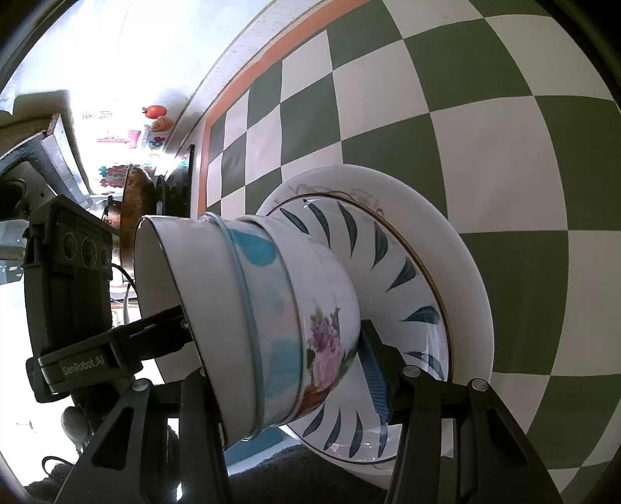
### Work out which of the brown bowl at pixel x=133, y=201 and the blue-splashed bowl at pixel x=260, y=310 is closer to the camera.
blue-splashed bowl

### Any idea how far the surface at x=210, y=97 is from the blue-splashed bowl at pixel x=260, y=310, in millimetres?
496

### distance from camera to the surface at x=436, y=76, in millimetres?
106

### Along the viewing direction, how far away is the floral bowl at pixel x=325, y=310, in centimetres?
10.4

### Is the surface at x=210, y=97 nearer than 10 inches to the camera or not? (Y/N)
N.

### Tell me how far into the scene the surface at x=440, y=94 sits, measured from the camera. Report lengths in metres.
0.108

